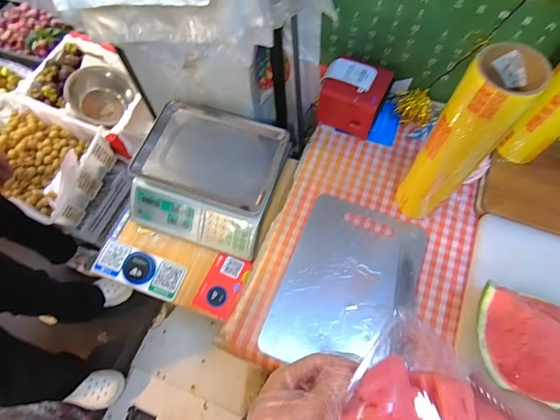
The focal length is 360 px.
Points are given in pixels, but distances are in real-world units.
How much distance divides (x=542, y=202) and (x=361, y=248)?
14.97 inches

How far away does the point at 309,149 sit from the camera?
842mm

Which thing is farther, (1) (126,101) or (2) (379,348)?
(1) (126,101)

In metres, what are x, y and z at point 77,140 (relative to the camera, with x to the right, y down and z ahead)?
(-0.765, -0.261, 1.362)

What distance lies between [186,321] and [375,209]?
3.627 ft

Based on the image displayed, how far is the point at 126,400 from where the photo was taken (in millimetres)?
1383

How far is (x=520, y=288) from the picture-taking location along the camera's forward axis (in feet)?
2.180

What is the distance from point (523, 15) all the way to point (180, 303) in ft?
2.960

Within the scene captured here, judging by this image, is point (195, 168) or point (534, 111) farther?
point (195, 168)

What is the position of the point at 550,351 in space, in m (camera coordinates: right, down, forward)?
(0.391, 0.204, 0.519)

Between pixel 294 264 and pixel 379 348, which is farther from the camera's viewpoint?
pixel 294 264

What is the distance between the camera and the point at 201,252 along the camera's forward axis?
91.0cm

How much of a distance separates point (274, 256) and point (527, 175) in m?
0.554

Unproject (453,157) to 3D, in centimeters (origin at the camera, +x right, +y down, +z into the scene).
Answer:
(26.0, -7.9, 54.0)

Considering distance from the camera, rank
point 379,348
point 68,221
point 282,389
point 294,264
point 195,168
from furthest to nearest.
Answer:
1. point 68,221
2. point 195,168
3. point 294,264
4. point 379,348
5. point 282,389

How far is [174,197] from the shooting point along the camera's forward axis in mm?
883

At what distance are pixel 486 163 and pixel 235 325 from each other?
0.616 m

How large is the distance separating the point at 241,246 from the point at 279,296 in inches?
8.91

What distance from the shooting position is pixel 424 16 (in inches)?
26.45

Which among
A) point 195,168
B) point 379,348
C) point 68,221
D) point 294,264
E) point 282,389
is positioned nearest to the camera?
point 282,389

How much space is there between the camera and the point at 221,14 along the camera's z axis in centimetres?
56.6

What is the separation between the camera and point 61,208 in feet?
3.907

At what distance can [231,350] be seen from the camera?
0.668m
